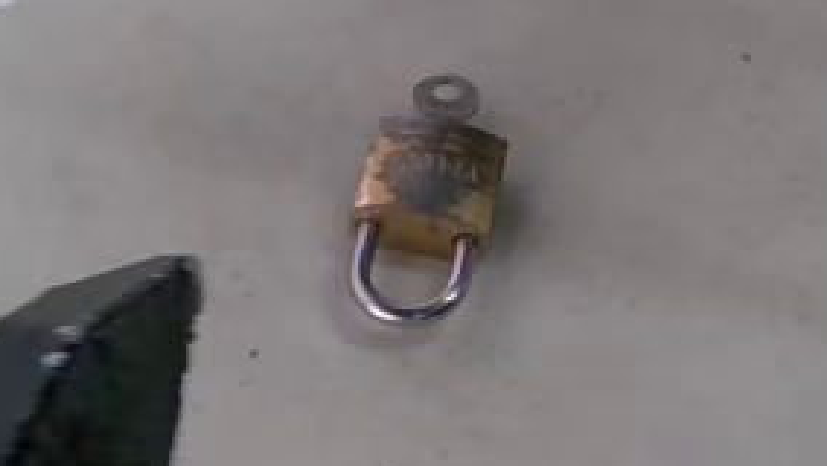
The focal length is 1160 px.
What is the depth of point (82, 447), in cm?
7.3
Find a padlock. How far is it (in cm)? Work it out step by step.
Pixel: (432, 167)
Endpoints: (358, 185), (492, 215)
Apparent size = √((492 − 358)² + (215 − 185)²) = 137 px
Physical size ≈ 2.3 cm
Depth = focal length × physical size / apparent size = 1160 × 2.3 / 137 = 19.5 cm
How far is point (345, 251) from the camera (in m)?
0.193
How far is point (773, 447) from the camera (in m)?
0.174
